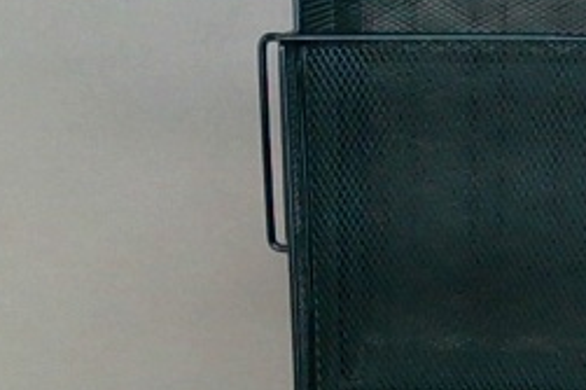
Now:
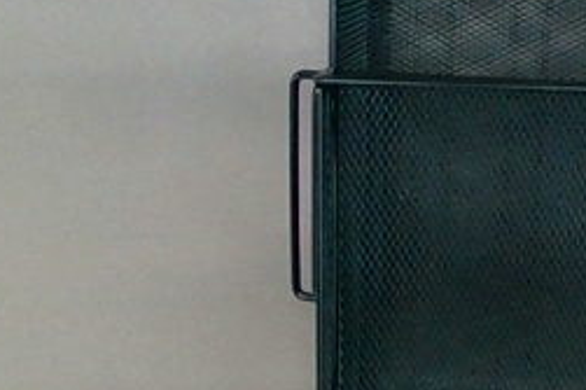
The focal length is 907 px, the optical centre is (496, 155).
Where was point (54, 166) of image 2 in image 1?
[45, 145]
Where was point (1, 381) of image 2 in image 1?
[1, 354]
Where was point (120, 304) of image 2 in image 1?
[112, 276]
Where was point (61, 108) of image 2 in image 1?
[50, 89]
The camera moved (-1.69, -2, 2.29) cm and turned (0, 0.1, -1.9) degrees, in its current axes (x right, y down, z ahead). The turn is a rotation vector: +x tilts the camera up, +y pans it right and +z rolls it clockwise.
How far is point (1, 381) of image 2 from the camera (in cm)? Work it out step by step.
Same point in image 1: (1, 354)
Lens distortion: too large to triangulate
Estimated depth ≈ 50.3 cm
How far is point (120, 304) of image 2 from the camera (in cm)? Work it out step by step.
Same point in image 1: (112, 276)
Lens distortion: small
Corrected for the turn = (112, 276) rotated by (0, -0.1, 1.9) degrees = (106, 263)
Shift in y = 263 − 304 = -41 px
Pixels from centre = 263 − 155 = 108 px
Depth = (focal length × move down − pixels from centre × move ahead) ÷ shift = (907 × (-2) − 108 × 2.29) ÷ (-41) = (-1814 − 247.32) ÷ (-41) = -2061.32 ÷ (-41) = 50.3 cm
